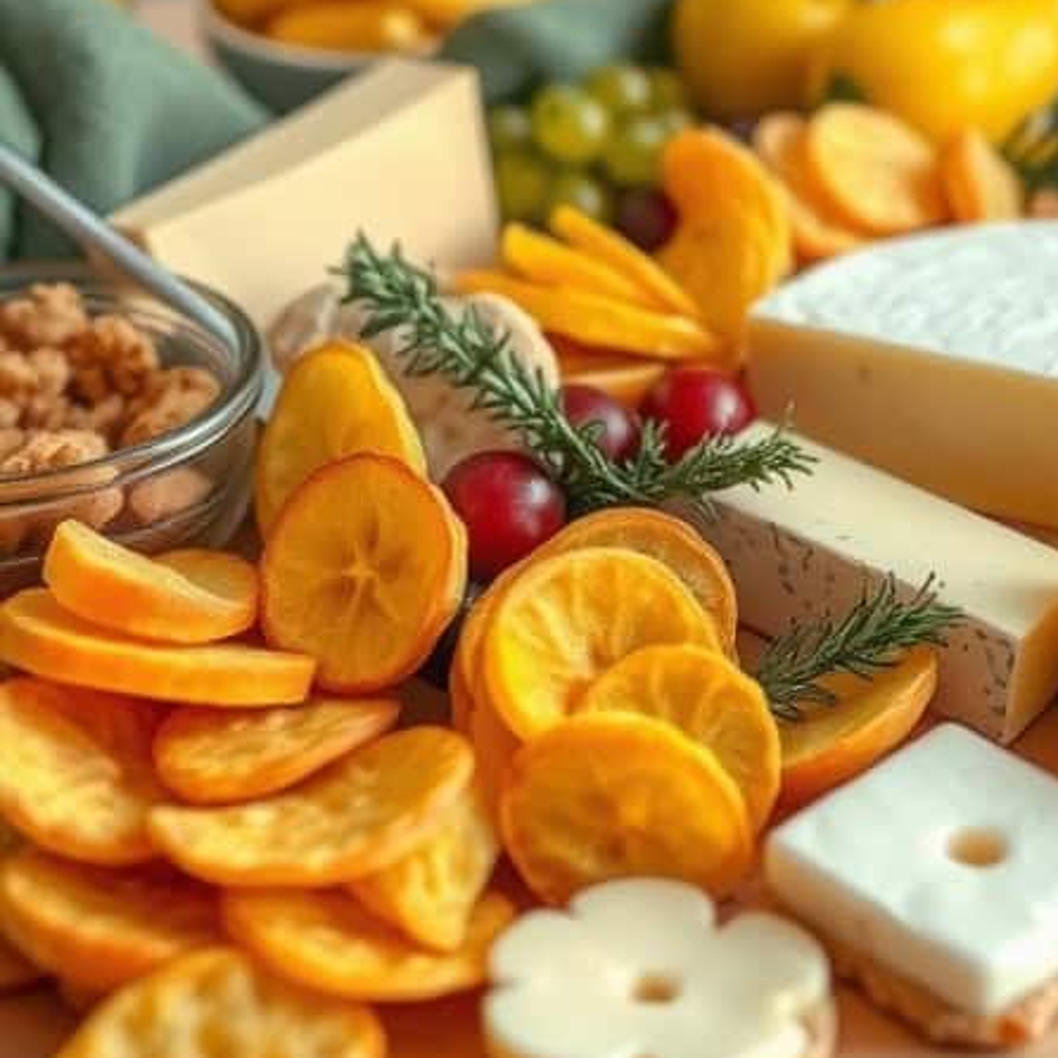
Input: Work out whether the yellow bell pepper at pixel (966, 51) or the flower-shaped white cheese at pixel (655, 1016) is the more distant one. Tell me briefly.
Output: The yellow bell pepper is the farther one.
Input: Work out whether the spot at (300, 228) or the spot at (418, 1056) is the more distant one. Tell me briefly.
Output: The spot at (300, 228) is the farther one.
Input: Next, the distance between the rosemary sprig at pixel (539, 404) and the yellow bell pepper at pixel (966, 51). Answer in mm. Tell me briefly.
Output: approx 243 millimetres
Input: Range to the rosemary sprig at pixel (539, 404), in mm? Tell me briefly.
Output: 812 millimetres from the camera.
